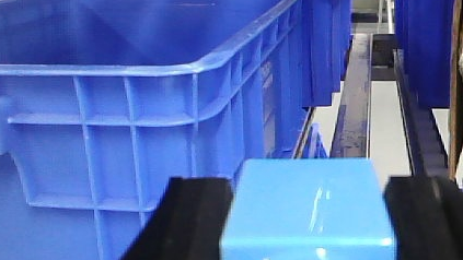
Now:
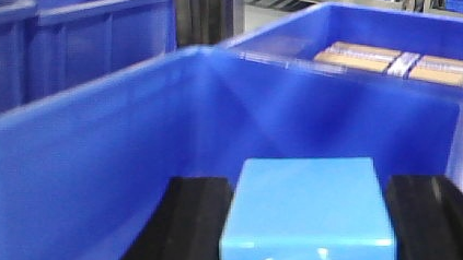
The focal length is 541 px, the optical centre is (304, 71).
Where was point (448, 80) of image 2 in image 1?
hidden
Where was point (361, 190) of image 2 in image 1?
on the gripper
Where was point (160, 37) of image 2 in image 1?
hidden
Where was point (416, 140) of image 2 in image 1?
hidden
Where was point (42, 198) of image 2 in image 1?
out of view
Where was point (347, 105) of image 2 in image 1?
[209, 13]
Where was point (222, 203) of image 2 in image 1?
on the gripper
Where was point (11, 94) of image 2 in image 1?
out of view
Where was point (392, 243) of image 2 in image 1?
on the gripper
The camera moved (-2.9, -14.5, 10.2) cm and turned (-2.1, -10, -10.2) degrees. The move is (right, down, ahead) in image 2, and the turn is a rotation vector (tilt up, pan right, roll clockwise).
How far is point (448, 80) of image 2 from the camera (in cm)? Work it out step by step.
Same point in image 1: hidden, so can't triangulate
Depth by eye: about 87.6 cm
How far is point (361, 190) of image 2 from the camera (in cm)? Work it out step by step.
Same point in image 1: it moves with the camera, so can't triangulate
Depth by eye: about 10.9 cm
